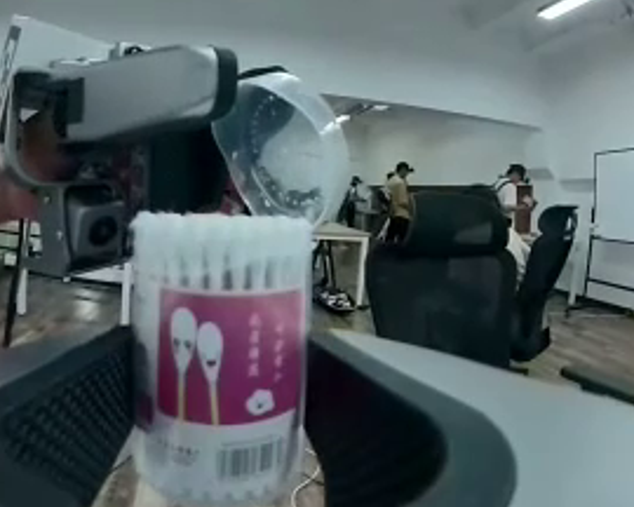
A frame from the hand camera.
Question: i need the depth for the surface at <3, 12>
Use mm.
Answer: Roughly 2268 mm.

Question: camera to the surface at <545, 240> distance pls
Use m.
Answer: Roughly 1.847 m.

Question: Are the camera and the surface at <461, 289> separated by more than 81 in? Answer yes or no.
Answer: No.

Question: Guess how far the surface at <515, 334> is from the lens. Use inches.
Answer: Roughly 77.9 in.

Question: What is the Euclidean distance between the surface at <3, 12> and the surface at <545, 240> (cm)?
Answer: Roughly 522.1 cm.

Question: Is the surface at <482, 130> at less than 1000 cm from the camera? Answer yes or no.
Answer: Yes.

